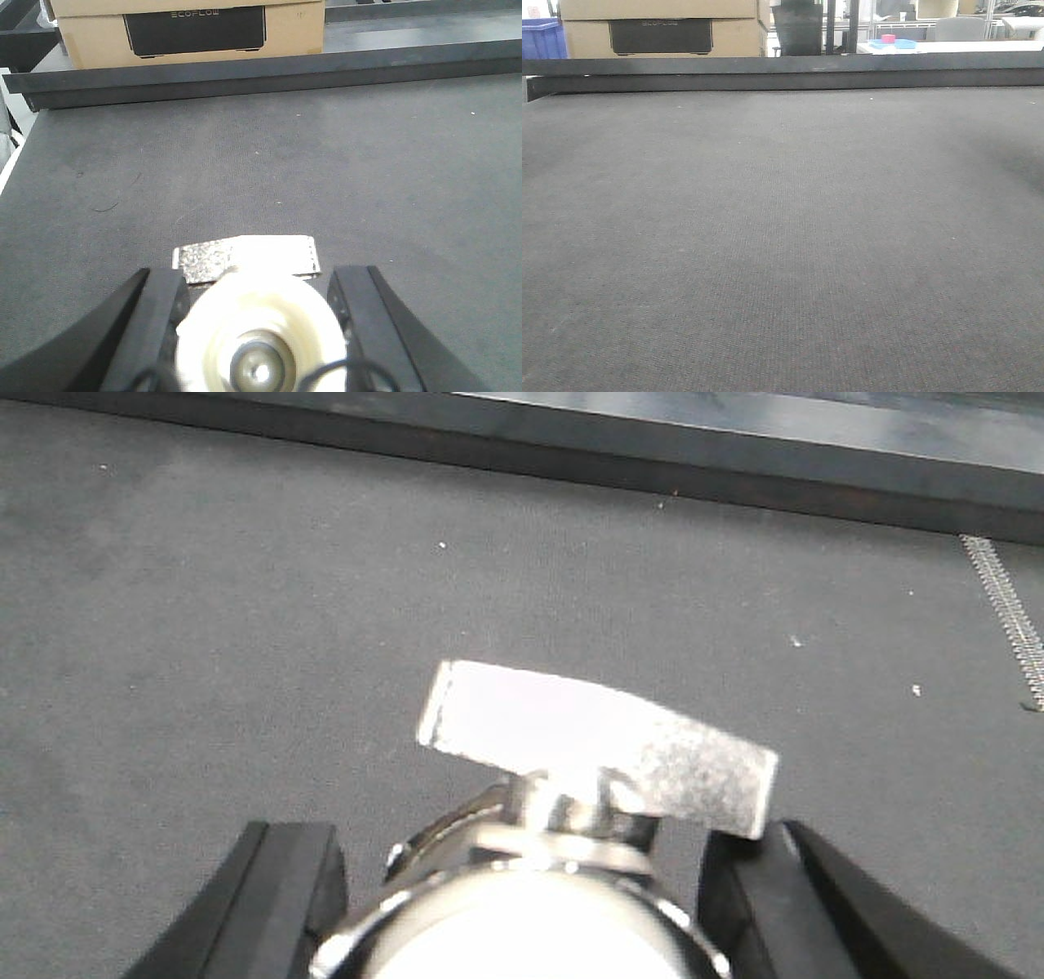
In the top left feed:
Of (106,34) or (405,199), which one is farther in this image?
(106,34)

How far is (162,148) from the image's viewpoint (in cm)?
71.6

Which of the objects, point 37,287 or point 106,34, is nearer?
point 37,287

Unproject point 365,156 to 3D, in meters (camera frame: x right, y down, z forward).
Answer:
(0.194, -0.037, 0.685)

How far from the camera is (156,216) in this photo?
0.605 meters

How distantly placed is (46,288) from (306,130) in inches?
18.94

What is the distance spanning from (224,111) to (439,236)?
17.30 inches

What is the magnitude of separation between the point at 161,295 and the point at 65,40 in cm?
74.6

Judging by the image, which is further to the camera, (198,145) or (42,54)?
(42,54)

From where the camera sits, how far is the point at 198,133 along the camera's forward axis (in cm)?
74.2

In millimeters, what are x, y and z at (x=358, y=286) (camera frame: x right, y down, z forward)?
(27, 28, 103)

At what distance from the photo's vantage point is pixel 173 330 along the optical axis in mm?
98

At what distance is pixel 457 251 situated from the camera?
54.4 cm

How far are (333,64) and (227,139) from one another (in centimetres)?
25.5

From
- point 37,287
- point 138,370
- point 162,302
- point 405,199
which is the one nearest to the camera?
point 138,370

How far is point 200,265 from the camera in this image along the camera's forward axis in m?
0.152

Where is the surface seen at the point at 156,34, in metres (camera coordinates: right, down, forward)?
(-0.167, -0.252, 0.708)

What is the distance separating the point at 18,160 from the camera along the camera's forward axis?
71.2cm

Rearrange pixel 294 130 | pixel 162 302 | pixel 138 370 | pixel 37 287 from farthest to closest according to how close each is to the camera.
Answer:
pixel 294 130, pixel 37 287, pixel 162 302, pixel 138 370

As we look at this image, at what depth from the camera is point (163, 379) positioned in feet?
0.264

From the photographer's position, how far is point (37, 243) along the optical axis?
57.7 cm

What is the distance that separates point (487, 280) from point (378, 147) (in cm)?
27.2

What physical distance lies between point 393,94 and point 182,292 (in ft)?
2.570
